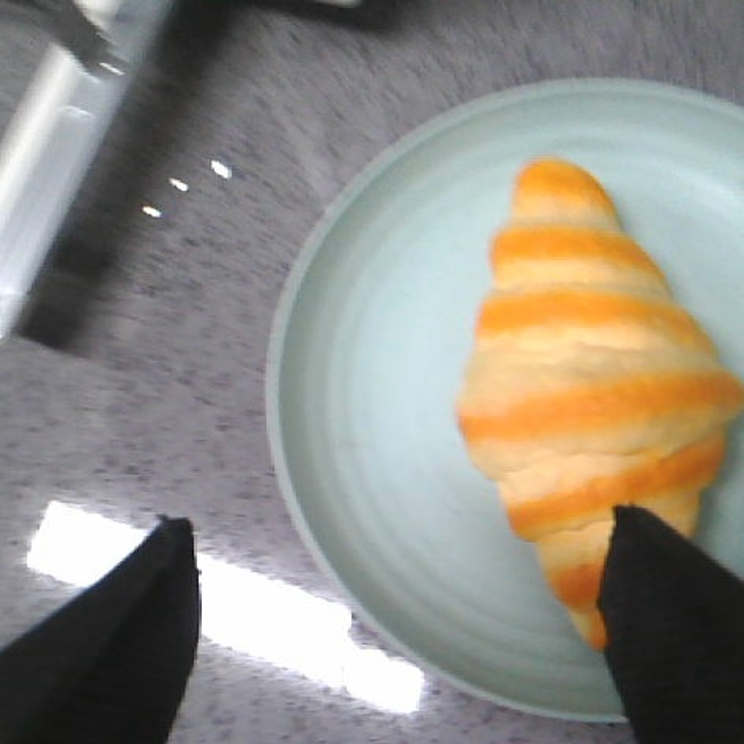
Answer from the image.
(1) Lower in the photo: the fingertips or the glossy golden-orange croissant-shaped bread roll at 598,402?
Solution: The fingertips are lower in the photo.
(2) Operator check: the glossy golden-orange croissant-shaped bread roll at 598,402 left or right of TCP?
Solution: Right, judging by the image.
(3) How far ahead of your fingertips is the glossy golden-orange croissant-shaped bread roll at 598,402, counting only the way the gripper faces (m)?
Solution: Roughly 0.099 meters ahead of the tips.
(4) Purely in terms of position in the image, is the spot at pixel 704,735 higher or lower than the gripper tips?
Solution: The spot at pixel 704,735 is lower in the image.
